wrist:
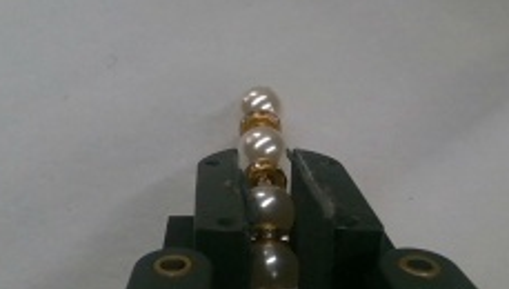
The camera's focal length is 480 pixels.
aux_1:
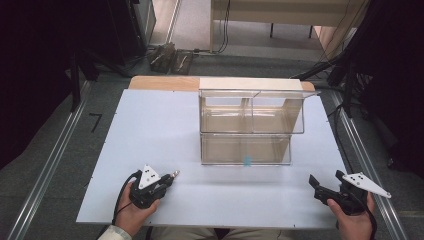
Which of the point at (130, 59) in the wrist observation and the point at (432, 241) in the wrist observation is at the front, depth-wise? the point at (432, 241) in the wrist observation
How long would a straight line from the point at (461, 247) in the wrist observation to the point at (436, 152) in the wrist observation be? around 1.1 inches
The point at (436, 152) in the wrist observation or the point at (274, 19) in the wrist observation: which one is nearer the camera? the point at (436, 152) in the wrist observation
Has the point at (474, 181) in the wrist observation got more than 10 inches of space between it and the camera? nope
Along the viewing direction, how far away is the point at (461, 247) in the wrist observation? around 4.4 inches
